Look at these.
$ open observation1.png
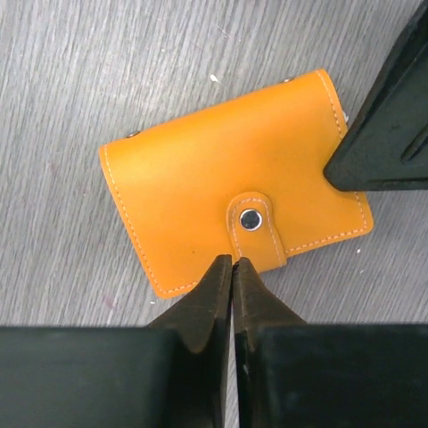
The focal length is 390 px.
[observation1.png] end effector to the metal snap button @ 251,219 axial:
2.4 cm
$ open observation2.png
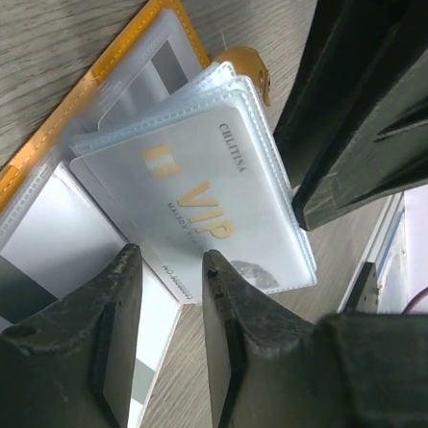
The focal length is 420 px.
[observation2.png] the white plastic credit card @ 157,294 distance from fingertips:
2.6 cm
